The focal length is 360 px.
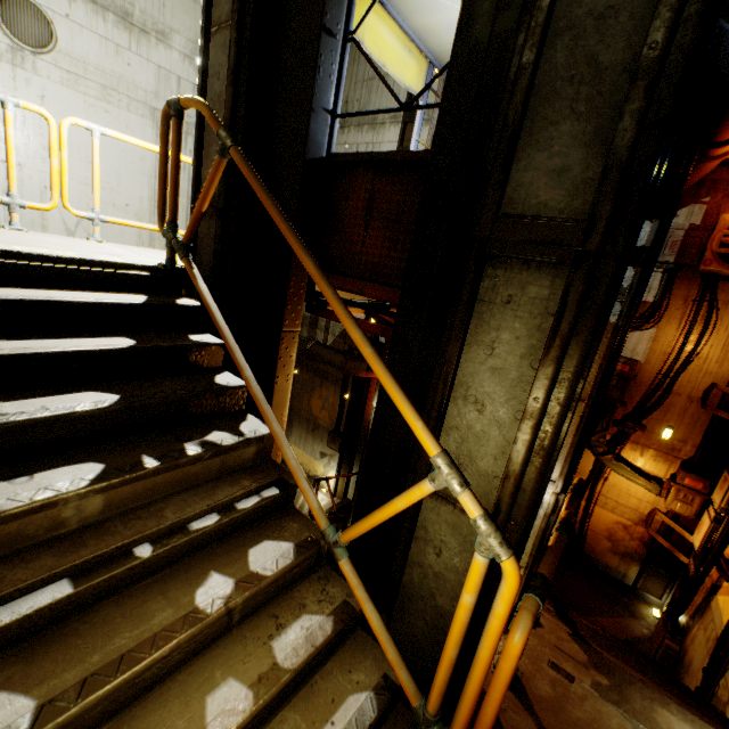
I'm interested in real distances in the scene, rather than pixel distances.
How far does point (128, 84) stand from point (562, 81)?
30.8 feet

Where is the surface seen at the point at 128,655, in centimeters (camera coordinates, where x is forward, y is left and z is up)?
(158, 103, -126)

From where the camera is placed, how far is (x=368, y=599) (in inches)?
85.4

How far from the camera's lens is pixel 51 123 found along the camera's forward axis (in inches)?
159

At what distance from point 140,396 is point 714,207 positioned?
28.5 ft

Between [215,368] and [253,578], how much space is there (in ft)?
5.55

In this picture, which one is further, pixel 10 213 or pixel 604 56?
pixel 10 213

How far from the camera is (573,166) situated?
1.68 meters

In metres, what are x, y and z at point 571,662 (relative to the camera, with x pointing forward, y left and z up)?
(2.97, -1.68, -2.43)

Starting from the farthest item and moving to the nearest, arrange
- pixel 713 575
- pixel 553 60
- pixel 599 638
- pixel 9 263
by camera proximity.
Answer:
pixel 713 575, pixel 599 638, pixel 9 263, pixel 553 60

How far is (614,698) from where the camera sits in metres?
2.75

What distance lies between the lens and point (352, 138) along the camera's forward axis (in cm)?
1049

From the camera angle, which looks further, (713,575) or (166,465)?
(713,575)

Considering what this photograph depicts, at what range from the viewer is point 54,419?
198 centimetres

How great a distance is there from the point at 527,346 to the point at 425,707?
2.00 m

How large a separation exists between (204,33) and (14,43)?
600cm

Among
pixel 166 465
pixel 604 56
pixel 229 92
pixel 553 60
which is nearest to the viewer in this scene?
pixel 604 56

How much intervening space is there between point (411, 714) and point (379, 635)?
1.95ft

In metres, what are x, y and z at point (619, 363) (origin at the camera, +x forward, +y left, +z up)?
(6.79, -4.74, 0.01)

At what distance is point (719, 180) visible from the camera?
19.8ft

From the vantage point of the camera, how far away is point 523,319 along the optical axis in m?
1.88

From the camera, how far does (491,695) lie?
1741mm
